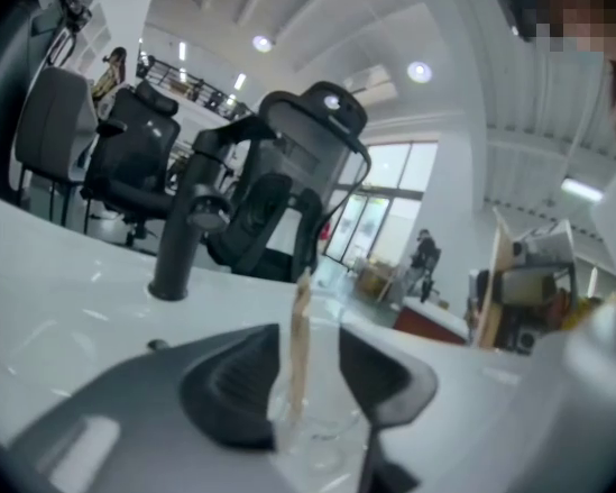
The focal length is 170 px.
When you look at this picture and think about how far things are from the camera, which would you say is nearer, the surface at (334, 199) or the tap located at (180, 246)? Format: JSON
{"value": "tap located at (180, 246)"}
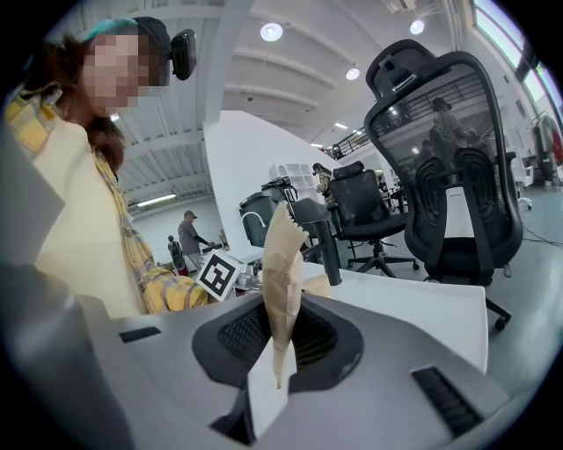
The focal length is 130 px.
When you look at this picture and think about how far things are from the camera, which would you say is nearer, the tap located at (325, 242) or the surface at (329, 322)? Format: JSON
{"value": "surface at (329, 322)"}
